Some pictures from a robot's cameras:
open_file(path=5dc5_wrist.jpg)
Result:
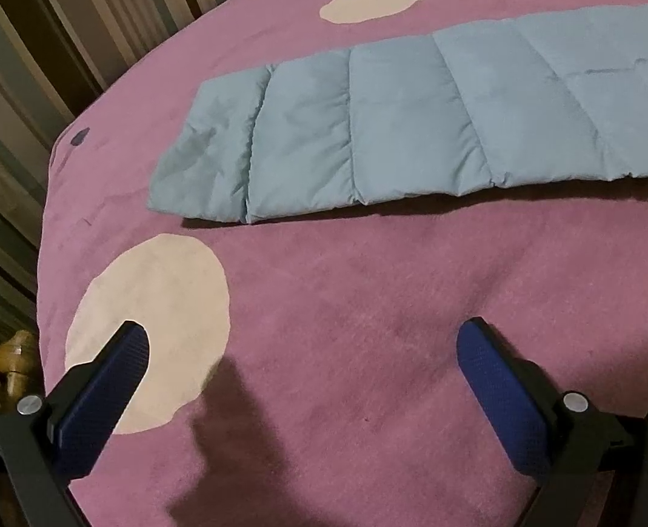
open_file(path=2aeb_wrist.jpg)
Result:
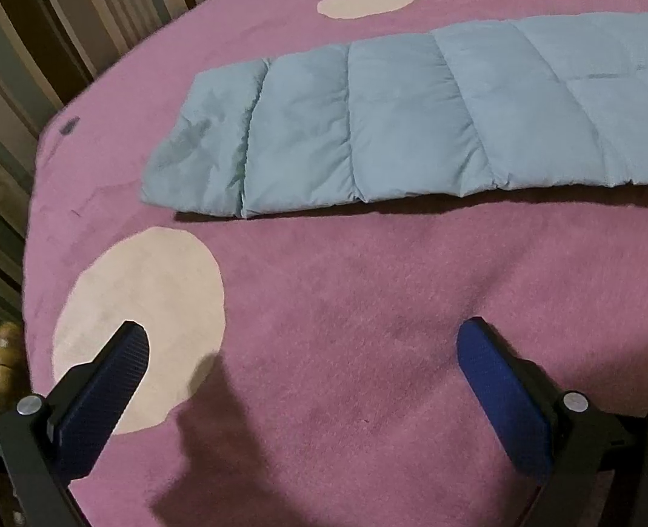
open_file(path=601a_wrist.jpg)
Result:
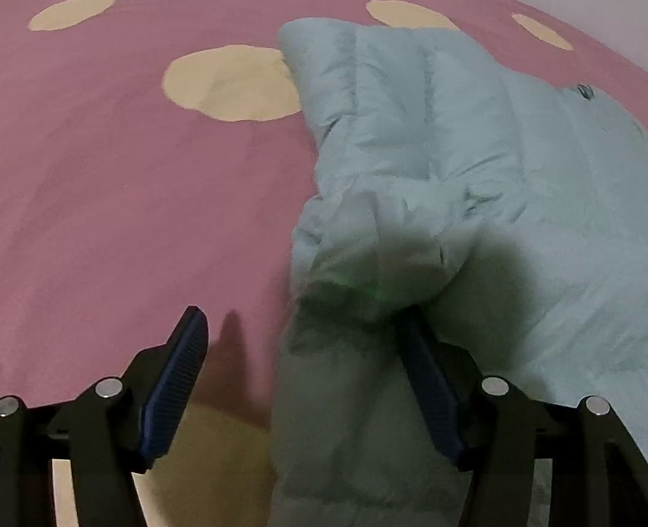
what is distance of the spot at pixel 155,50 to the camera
0.236 m

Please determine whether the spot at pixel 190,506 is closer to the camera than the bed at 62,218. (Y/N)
Y

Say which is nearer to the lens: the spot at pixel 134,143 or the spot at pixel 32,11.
the spot at pixel 134,143

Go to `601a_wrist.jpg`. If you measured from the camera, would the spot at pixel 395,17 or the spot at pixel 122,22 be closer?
the spot at pixel 122,22

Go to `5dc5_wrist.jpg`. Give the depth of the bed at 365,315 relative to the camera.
0.124 m

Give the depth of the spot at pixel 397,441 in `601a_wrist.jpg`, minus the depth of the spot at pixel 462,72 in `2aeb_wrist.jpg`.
-0.047 m

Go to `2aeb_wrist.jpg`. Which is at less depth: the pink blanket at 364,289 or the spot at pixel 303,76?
the pink blanket at 364,289

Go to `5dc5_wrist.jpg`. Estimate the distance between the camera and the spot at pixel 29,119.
0.431 m

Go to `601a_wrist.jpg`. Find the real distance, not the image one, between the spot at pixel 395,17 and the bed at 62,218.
0.355 m

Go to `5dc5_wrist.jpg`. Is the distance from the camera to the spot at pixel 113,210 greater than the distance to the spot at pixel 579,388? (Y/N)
Y

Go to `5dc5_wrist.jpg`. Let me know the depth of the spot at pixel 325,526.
0.089 m

